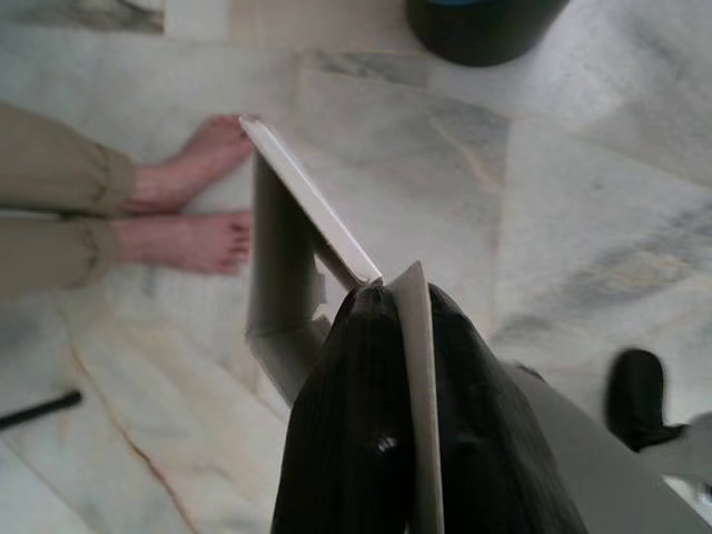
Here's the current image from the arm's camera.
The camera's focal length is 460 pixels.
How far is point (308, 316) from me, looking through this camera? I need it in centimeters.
Approx. 15.8 cm
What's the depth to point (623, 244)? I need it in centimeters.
Approx. 65.0 cm
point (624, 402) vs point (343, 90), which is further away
Point (343, 90)
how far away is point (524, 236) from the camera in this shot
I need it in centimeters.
Approx. 66.4 cm
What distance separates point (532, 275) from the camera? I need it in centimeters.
Approx. 65.8 cm
